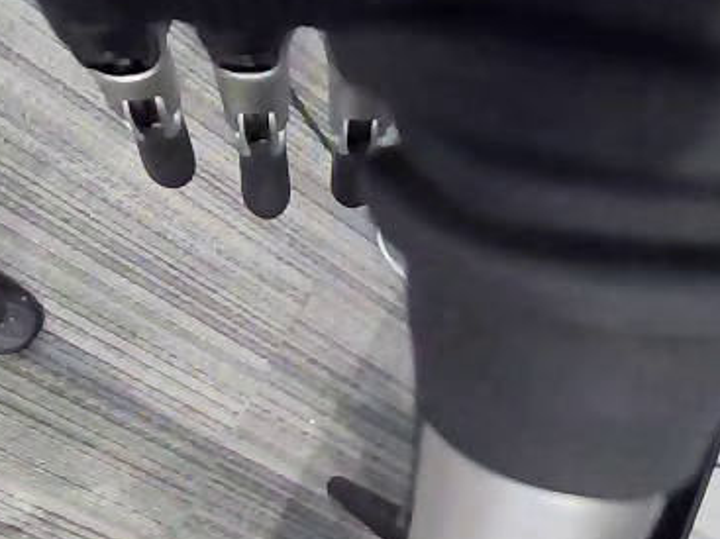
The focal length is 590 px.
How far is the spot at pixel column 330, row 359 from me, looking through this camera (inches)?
23.0 inches
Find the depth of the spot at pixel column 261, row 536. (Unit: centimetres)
55.4 centimetres
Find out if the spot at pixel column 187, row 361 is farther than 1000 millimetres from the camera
no
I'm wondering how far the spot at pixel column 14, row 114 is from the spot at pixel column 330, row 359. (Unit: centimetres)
35.7 centimetres
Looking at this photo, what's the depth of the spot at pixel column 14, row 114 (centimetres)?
49.5 centimetres
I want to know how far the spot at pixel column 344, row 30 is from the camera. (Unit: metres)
0.080 metres
